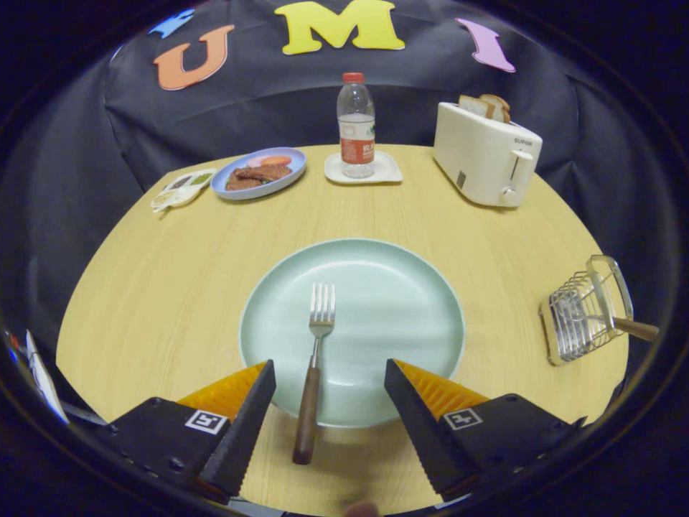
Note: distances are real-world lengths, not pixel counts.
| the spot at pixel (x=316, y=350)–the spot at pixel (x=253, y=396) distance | 9 cm |
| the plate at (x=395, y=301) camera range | 22 cm |
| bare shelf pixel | no bare shelf in this image |
